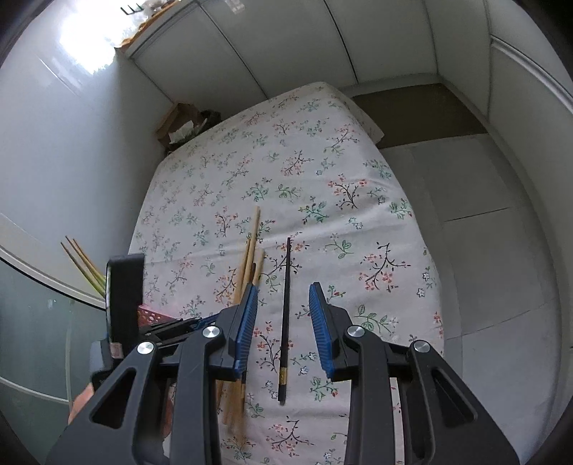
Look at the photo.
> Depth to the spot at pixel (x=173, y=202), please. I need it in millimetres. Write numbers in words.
Four hundred sixty-six millimetres
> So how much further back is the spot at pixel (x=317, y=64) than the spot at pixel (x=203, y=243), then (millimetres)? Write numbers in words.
Three hundred nineteen millimetres
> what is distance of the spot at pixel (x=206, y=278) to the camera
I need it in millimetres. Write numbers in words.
Three hundred twenty-two millimetres
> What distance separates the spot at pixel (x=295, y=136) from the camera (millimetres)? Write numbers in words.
Three hundred seventy millimetres
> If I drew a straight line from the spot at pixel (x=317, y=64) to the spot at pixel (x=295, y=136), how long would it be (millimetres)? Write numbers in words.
Six hundred six millimetres
